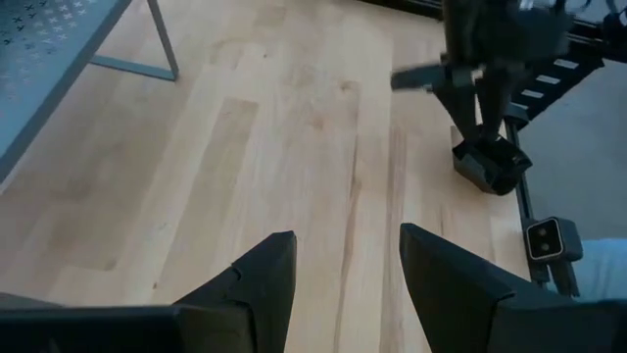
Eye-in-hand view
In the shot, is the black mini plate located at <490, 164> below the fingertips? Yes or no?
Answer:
No.
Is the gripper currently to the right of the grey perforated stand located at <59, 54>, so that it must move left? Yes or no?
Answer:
Yes.
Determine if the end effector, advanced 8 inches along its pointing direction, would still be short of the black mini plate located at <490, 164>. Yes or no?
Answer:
Yes.
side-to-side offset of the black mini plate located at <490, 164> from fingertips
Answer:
I'd say 8 inches to the right.
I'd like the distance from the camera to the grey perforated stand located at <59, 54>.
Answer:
Estimated at 9 inches.
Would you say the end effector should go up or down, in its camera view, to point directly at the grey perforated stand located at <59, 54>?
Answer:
Camera frame says up.
